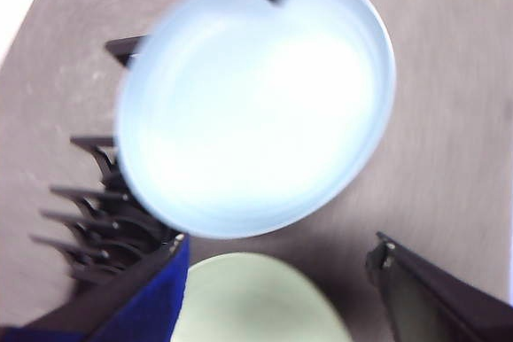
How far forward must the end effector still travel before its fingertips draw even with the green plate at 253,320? approximately 149 mm
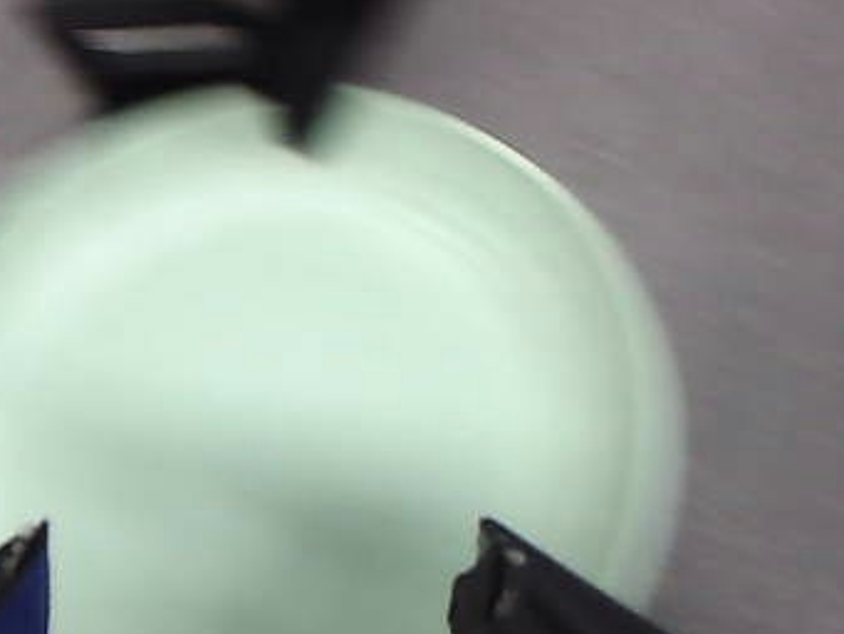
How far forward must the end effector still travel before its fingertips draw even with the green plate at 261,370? approximately 189 mm
